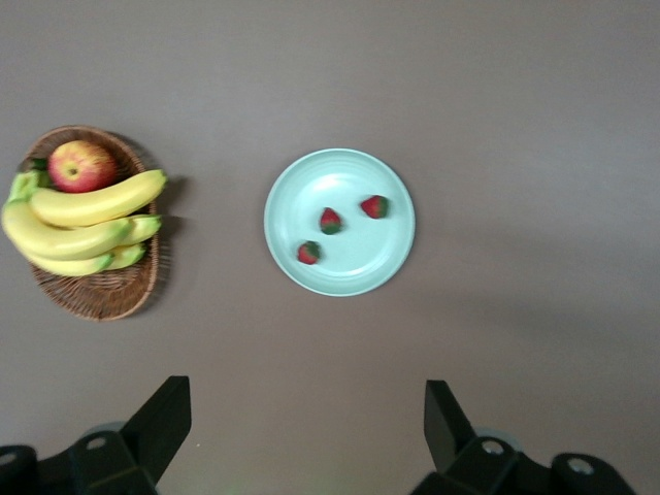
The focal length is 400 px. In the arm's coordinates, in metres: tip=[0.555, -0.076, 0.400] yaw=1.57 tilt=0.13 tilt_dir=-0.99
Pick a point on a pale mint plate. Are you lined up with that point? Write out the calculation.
Pale mint plate: at (361, 257)
Where the gripper would land: (356, 251)
Offset right in the picture ~ 0.007 m
Offset up in the picture ~ -0.008 m
Picture right, in the arm's axes = (cos(yaw), sin(yaw)) = (cos(1.57), sin(1.57)) = (0.001, 1.000)
Picture up, in the arm's axes = (-sin(yaw), cos(yaw)) = (-1.000, 0.001)
Move = offset right * picture right + offset up * picture up = 0.007 * (0.001, 1.000) + (-0.008) * (-1.000, 0.001) = (0.008, 0.007) m
Target = tip + move = (0.555, -0.076) + (0.008, 0.007) = (0.563, -0.069) m
Distance to move = sqrt(0.008**2 + 0.007**2) = 0.011 m
Lined up (within 0.02 m)? 0.011 < 0.02, so yes
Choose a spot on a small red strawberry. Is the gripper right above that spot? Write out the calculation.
Small red strawberry: at (376, 206)
Where the gripper would land: (356, 251)
Offset right in the picture ~ 0.029 m
Offset up in the picture ~ 0.062 m
Picture right, in the arm's axes = (cos(yaw), sin(yaw)) = (cos(1.57), sin(1.57)) = (0.001, 1.000)
Picture up, in the arm's axes = (-sin(yaw), cos(yaw)) = (-1.000, 0.001)
Move = offset right * picture right + offset up * picture up = 0.029 * (0.001, 1.000) + 0.062 * (-1.000, 0.001) = (-0.062, 0.029) m
Target = tip + move = (0.555, -0.076) + (-0.062, 0.029) = (0.493, -0.047) m
Distance to move = sqrt((-0.062)**2 + 0.029**2) = 0.068 m
Lined up (within 0.02 m)? 0.068 >= 0.02, so no
